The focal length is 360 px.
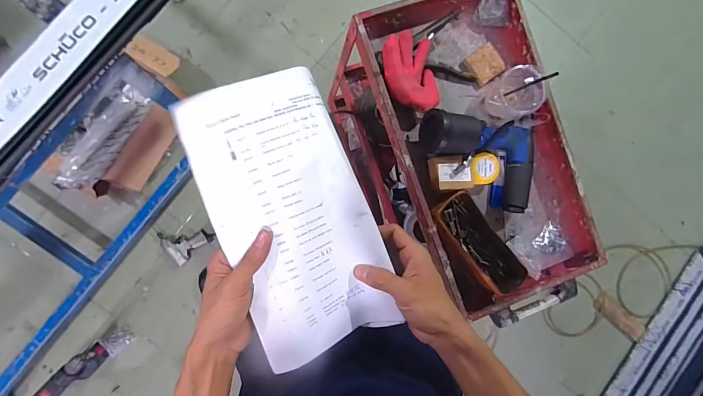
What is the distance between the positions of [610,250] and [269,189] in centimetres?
167.3

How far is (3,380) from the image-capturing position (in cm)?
104.2

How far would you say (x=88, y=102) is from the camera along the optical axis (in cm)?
56.0

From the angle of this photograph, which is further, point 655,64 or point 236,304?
point 655,64

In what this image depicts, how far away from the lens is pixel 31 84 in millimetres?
487

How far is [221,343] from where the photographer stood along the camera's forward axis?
35.1 cm

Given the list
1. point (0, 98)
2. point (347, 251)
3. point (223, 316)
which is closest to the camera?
point (223, 316)

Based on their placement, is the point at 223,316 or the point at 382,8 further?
the point at 382,8

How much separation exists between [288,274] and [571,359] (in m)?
1.535

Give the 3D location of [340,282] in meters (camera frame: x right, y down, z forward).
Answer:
(-0.012, 0.093, 0.393)

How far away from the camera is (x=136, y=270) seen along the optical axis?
4.164 feet

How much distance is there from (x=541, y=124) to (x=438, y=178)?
0.273m

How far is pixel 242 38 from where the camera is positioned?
135.6cm

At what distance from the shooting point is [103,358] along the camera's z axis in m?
1.219

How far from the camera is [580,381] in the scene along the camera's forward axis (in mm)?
1424

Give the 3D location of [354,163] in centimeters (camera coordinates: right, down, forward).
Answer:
(1.0, -12.7, 129.8)

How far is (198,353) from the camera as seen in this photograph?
1.127 feet

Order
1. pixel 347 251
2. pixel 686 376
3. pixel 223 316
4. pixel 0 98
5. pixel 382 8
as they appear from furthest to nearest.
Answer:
1. pixel 686 376
2. pixel 382 8
3. pixel 0 98
4. pixel 347 251
5. pixel 223 316

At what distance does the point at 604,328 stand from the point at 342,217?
1.555m

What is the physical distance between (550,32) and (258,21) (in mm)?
1213

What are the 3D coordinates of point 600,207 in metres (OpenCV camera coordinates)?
(1.198, 0.044, 1.707)

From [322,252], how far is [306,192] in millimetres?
68
